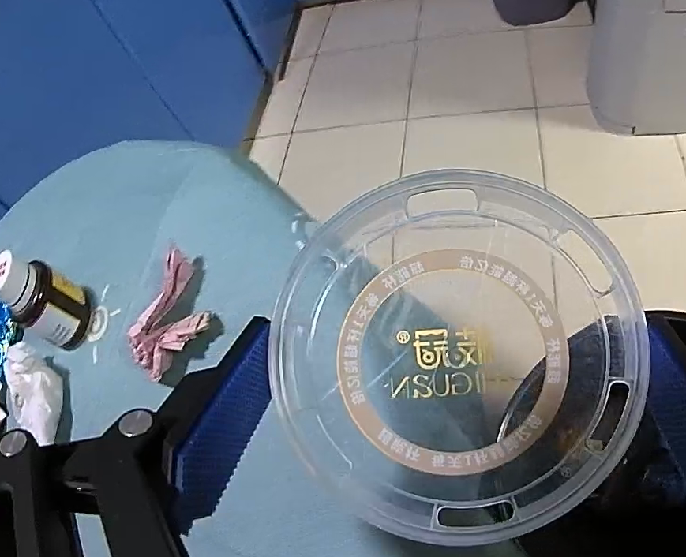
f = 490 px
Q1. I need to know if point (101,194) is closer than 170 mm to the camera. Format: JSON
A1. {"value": false}

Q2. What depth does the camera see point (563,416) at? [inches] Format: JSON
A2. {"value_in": 4.0}

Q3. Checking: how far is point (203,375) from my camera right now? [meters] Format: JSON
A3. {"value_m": 0.099}

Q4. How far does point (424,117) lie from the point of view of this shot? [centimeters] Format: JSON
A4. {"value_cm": 106.6}

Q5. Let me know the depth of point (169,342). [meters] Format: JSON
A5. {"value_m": 0.236}

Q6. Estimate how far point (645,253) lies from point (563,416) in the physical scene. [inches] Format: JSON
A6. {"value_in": 32.1}

